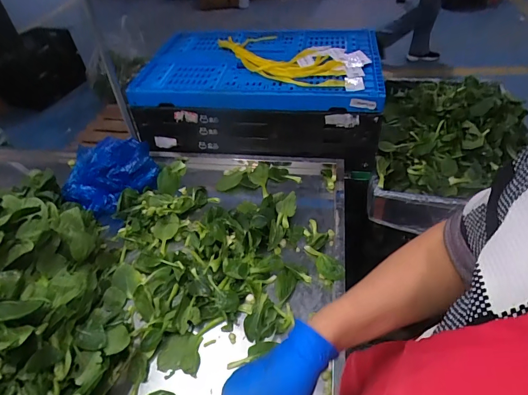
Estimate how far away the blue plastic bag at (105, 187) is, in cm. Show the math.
Edges: (147, 143), (95, 216)
Real size ≈ 20.2 cm
Size in the image = √((147 - 95)² + (216 - 143)²) = 90 px
Focal length ≈ 360 px
Depth = focal length × real size / size in the image = 360 × 20.2 / 90 = 80.8 cm
